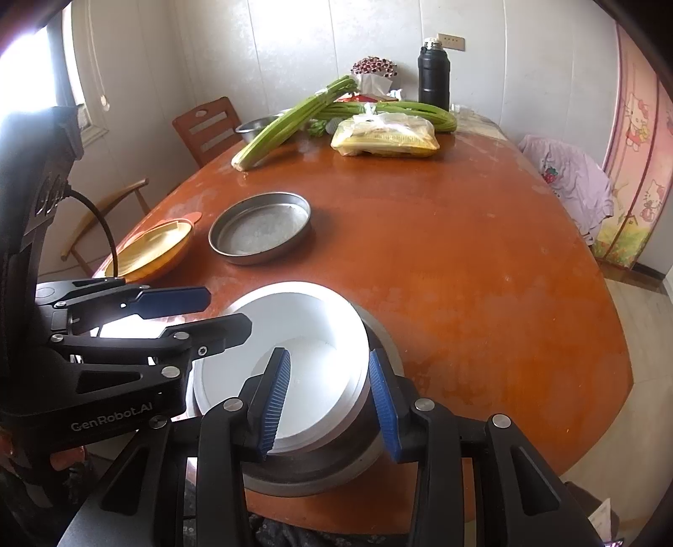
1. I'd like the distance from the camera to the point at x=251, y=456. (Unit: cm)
approximately 6.4 cm
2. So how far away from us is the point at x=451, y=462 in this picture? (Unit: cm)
approximately 5.1 cm
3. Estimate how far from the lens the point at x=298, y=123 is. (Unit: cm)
approximately 51.1 cm
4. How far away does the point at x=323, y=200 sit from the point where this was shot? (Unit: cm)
approximately 37.2 cm
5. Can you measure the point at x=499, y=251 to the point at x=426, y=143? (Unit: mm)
approximately 280 mm
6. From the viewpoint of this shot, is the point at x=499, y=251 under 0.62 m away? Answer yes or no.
yes
